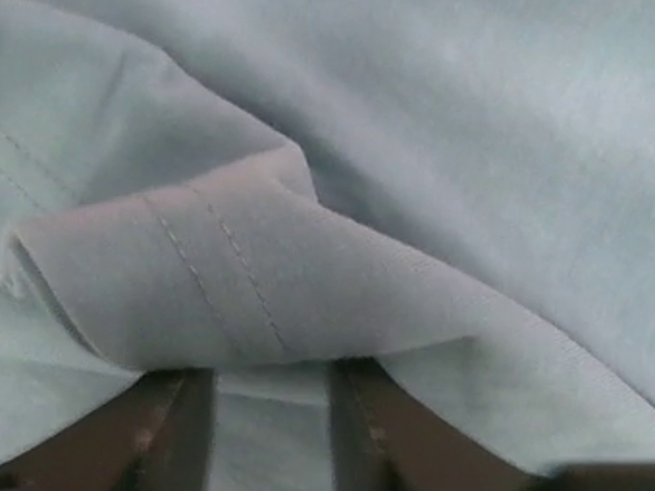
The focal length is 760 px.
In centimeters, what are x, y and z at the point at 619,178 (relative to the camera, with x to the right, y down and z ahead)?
(6.4, -1.5, 16.9)

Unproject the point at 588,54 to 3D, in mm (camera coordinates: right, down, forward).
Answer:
(58, -42, 171)

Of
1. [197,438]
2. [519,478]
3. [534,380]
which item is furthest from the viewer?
[534,380]

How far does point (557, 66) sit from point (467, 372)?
0.072m

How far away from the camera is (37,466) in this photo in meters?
0.080

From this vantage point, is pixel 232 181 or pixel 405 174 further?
pixel 405 174

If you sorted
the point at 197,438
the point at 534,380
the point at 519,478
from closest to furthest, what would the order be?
the point at 519,478
the point at 197,438
the point at 534,380

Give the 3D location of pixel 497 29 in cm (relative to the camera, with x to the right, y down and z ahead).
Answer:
(3.8, -4.8, 17.0)

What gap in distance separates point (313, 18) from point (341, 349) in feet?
0.258

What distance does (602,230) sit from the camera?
0.168m

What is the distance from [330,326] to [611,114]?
0.283 ft

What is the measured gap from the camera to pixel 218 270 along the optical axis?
12.3 centimetres

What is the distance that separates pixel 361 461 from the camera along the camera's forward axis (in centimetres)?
9.4

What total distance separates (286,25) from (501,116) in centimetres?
5.2

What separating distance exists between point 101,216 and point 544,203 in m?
0.096

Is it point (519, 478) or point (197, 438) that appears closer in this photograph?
point (519, 478)

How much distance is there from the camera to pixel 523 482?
0.079 m

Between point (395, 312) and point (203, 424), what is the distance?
0.039 metres

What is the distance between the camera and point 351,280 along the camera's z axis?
0.420ft

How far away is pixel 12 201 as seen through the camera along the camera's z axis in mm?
150

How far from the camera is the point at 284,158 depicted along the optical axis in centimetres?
14.1

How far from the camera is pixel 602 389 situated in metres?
0.154

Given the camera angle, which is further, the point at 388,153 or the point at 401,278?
the point at 388,153
